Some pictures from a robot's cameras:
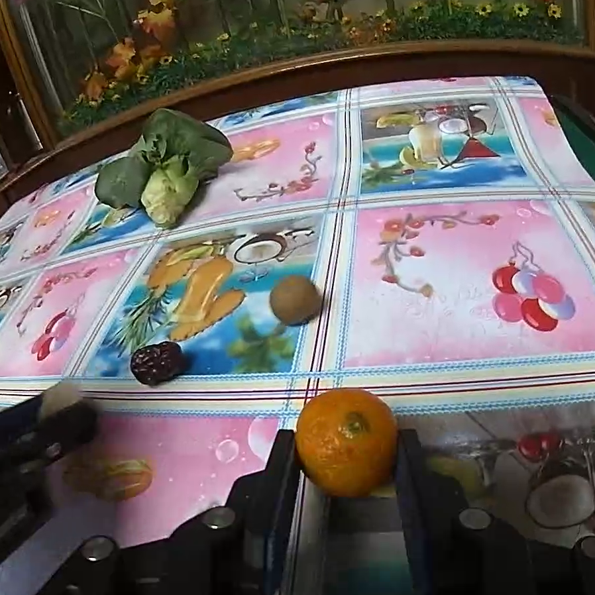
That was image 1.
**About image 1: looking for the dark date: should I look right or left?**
left

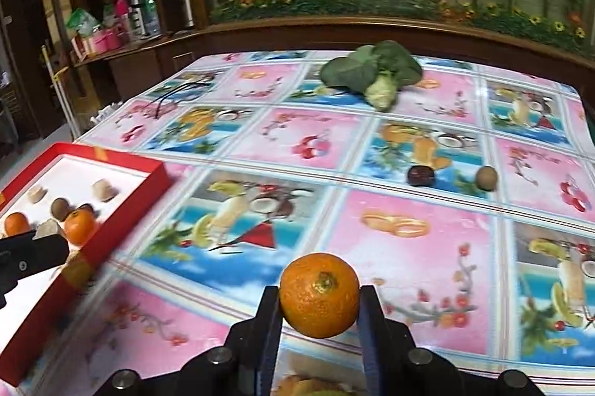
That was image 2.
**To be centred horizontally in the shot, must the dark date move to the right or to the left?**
left

